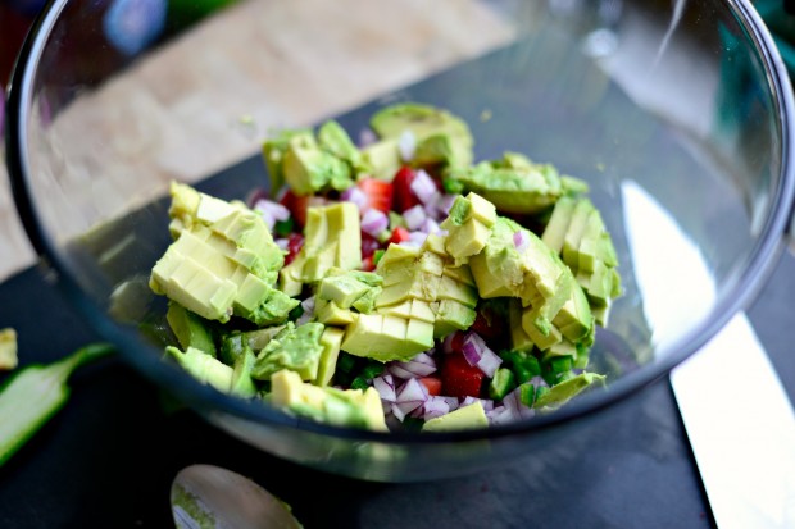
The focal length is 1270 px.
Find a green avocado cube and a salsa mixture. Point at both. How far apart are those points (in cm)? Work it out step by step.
Green avocado cube: at (190, 328), depth ≈ 36.0 cm
Salsa mixture: at (393, 279), depth ≈ 35.9 cm
Difference across the image ≈ 5.9 cm
Depth difference = 36.0 - 35.9 = 0.1 cm
Straight-line distance = √(difference across the image² + depth difference²) = √(5.9² + 0.1²) = 5.9 cm
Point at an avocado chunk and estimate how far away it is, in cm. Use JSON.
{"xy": [221, 261], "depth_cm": 35.8}
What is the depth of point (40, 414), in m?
0.394
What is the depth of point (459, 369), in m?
0.367
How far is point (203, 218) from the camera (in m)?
0.364
